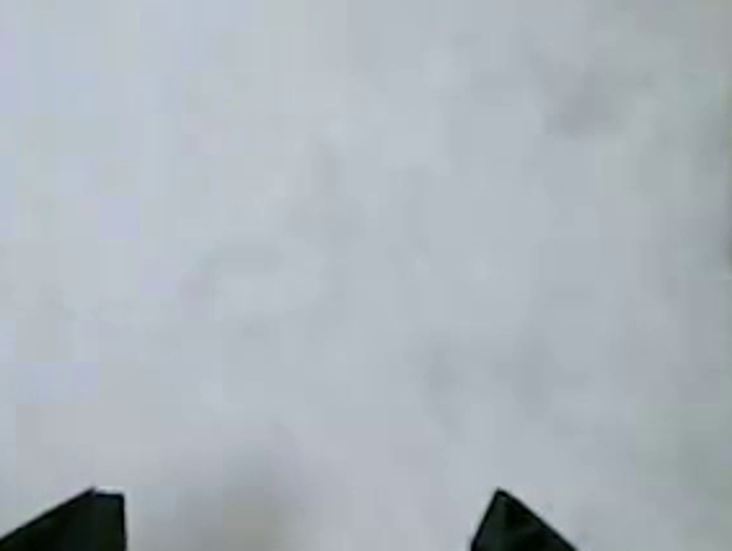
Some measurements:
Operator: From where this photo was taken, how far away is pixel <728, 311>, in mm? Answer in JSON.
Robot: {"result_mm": 169}
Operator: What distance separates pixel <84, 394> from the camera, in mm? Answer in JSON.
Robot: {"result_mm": 167}
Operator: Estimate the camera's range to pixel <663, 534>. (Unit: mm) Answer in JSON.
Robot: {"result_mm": 157}
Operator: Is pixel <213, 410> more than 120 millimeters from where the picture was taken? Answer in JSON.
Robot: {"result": true}
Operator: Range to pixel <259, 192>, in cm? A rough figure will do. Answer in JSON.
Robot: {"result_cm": 18}
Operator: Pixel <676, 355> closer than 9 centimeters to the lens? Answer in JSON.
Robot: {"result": false}
